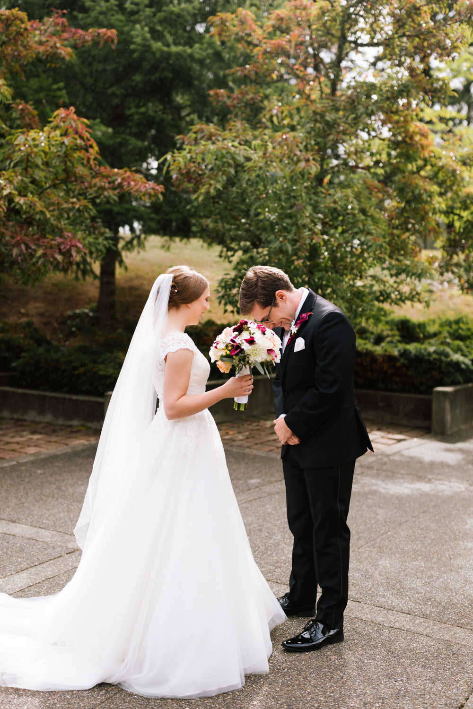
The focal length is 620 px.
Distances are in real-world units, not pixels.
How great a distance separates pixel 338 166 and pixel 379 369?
3.40m

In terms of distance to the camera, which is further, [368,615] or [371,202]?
[371,202]

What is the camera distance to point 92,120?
11.6m

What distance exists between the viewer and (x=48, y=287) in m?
16.9

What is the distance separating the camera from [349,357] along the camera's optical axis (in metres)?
3.29

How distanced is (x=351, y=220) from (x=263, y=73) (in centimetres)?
308

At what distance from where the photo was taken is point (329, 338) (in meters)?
3.27

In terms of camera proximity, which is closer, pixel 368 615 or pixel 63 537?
pixel 368 615

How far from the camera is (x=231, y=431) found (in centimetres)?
906

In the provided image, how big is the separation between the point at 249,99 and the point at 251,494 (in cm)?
607

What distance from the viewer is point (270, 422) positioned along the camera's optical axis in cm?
985

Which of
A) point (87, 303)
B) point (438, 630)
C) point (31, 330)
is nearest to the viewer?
point (438, 630)

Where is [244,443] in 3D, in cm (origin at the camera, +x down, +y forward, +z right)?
(119, 835, 11)

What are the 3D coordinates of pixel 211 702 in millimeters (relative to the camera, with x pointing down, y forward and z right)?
(1609, 2867, -117)

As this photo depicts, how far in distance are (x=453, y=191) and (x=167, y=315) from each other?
7086 mm

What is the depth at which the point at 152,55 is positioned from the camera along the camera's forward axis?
441 inches

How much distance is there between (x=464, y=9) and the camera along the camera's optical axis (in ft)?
25.6

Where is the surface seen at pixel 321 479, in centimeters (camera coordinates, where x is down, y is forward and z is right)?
(68, 337, 46)

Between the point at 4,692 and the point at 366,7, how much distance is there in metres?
8.36

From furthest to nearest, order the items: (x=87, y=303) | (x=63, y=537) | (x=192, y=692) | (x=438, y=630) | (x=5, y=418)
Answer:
(x=87, y=303)
(x=5, y=418)
(x=63, y=537)
(x=438, y=630)
(x=192, y=692)

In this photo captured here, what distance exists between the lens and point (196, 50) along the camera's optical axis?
1116cm

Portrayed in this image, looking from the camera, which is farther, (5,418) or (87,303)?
(87,303)

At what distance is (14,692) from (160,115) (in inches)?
434
